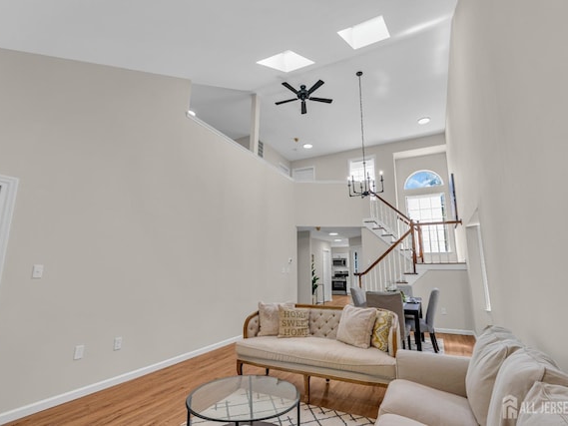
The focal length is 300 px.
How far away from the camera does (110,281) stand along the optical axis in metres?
3.52

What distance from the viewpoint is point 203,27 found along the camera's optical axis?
3642 mm

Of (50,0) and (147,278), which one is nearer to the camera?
(50,0)

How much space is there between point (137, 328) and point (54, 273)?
1200 millimetres

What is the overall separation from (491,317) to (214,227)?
4153 mm

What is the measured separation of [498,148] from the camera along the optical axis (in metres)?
2.47

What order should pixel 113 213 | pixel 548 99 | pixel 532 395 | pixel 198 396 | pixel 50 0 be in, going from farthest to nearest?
pixel 113 213 > pixel 50 0 > pixel 198 396 > pixel 548 99 > pixel 532 395

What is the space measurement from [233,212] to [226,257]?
2.81 feet

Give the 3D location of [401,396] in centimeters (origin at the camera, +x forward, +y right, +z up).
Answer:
(196, 77, -120)

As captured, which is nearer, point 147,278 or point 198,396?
point 198,396

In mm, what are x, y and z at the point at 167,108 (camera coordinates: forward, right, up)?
(4413, -1703, 1530)

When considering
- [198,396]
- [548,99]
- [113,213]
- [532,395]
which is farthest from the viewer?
[113,213]

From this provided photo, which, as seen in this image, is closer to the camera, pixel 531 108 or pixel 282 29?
pixel 531 108

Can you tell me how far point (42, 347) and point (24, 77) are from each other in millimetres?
2608

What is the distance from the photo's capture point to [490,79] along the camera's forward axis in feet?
8.29

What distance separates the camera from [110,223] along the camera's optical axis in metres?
3.56

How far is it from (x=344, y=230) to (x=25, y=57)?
7096 mm

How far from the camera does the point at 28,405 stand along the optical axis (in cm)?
273

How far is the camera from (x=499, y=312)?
10.2ft

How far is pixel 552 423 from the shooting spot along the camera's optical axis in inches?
36.6

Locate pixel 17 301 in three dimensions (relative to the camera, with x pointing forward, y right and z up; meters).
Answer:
(2.76, -2.42, -0.81)

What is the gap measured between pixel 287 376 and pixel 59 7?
173 inches

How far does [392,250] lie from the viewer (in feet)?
21.5
